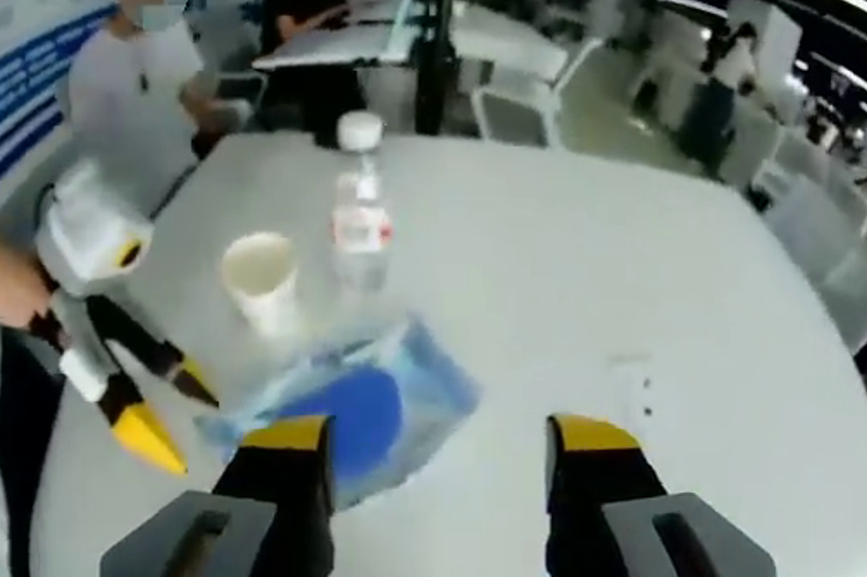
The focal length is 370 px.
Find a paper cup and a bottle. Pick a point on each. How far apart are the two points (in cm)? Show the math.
Paper cup: pixel (261, 262), depth ≈ 29.4 cm
Bottle: pixel (361, 216), depth ≈ 28.9 cm
Offset in the image plane ≈ 10.0 cm
Depth offset = 29.4 − 28.9 = 0.5 cm
Straight-line distance = √(offset in the image plane² + depth offset²) = √(10.0² + 0.5²) = 10.0 cm
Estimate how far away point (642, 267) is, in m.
0.436
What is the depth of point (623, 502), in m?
0.052
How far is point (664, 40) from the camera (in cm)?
305.9
